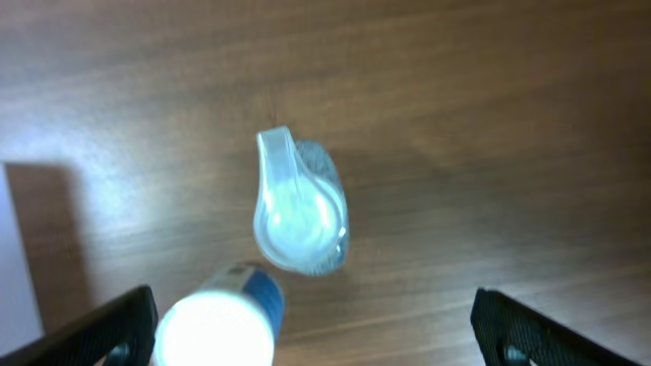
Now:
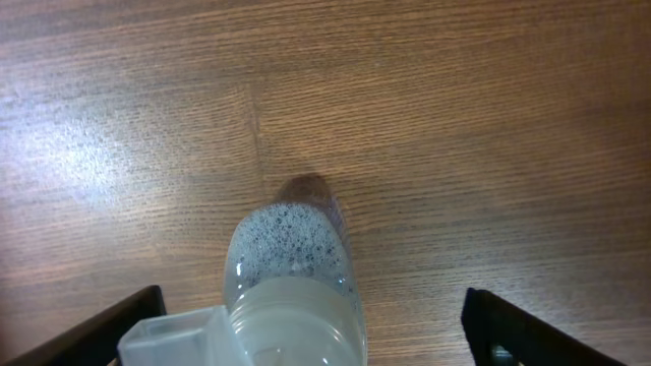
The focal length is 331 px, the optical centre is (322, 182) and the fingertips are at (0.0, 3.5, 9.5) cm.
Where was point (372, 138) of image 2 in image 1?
[354, 123]
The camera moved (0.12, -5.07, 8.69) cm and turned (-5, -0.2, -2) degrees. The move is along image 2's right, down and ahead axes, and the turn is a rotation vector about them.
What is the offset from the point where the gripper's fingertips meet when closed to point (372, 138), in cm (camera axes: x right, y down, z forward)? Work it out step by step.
Same point in image 1: (354, 123)
Lens distortion: small
With the camera's turn undone = (354, 123) rotated by (5, 0.2, 2) degrees = (358, 94)
Disparity in y = 94 - 138 = -44 px
Pixels from centre = 94 - 182 = -88 px
Depth = (focal length * move down - pixels from centre * move ahead) / disparity = (331 * (-5.07) - (-88) * 8.69) / (-44) = (-1678.17 - (-764.72)) / (-44) = -913.45 / (-44) = 20.8 cm
Right of the camera = (x - centre x) * depth / focal length = (372 - 322) * 20.8 / 331 = 3.1 cm
Down from the camera = (y - centre y) * depth / focal length = (138 - 182) * 20.8 / 331 = -2.8 cm
From the fingertips = (right, down, depth) - fingertips = (3.1, -2.8, 20.8) - (0.0, 3.5, 9.5) = (3.1, -6.3, 11.3) cm
Would the fingertips close on that exact spot? no
